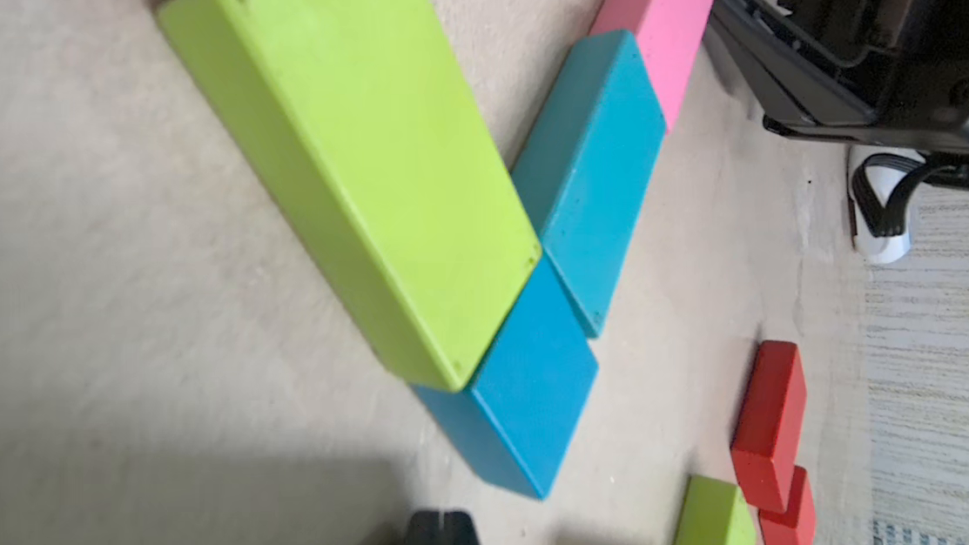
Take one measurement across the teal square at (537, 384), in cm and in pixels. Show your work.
Physical span ≈ 2.9 cm
Endpoints: (466, 459), (584, 336)
Span in pixels = sqrt((584 - 466)^2 + (459 - 336)^2) = 170 px
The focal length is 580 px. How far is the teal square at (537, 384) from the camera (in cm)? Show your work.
Depth = focal length * physical span / span in pixels = 580 * 2.9 / 170 = 9.9 cm
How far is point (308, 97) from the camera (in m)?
0.06
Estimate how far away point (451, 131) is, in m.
0.08
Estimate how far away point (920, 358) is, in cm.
58.1
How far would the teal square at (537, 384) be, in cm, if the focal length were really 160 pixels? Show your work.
Depth = focal length * physical span / span in pixels = 160 * 2.9 / 170 = 2.7 cm
